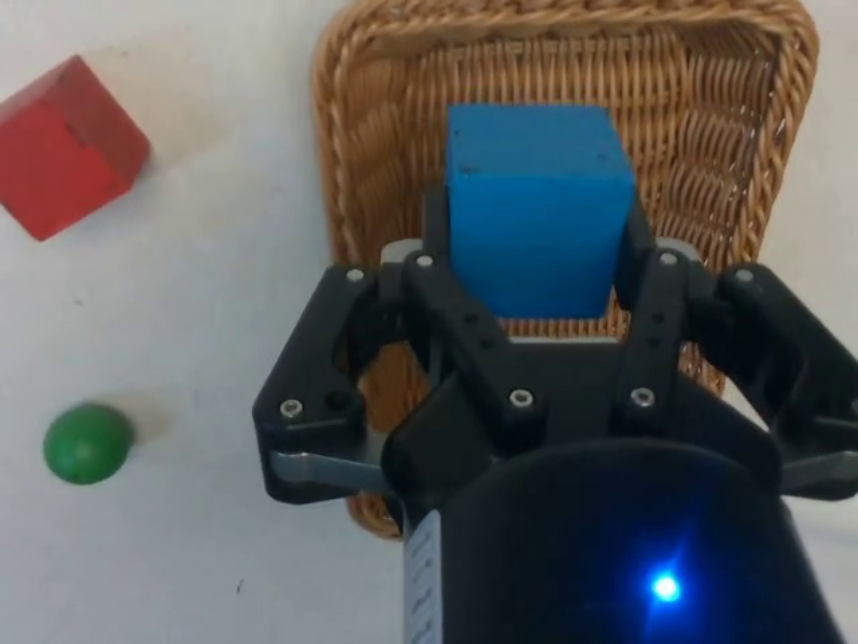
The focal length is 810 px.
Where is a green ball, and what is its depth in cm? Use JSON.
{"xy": [87, 443], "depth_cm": 43.9}
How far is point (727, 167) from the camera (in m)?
0.356
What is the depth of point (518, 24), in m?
0.301
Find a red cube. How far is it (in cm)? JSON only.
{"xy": [73, 150], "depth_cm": 32.8}
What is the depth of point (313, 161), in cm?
39.0
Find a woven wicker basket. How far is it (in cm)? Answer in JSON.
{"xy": [704, 81], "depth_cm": 35.7}
